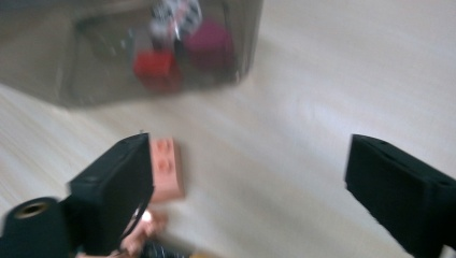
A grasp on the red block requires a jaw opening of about 3.7 centimetres.
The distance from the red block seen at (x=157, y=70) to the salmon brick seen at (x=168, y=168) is 7.9 centimetres.
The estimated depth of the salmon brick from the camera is 17.4 centimetres.
